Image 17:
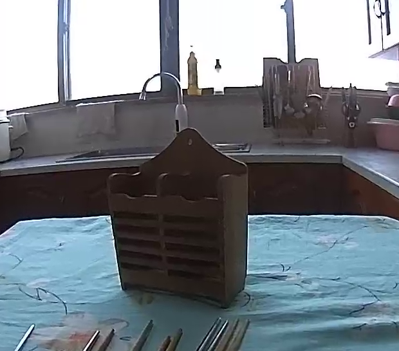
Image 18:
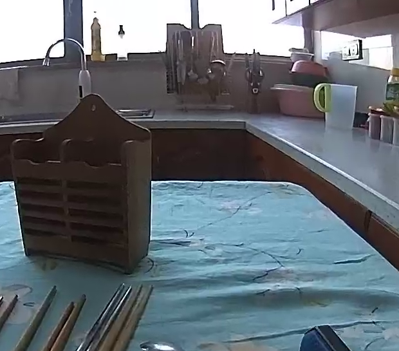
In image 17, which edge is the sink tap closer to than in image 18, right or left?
right
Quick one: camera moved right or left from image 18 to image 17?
left
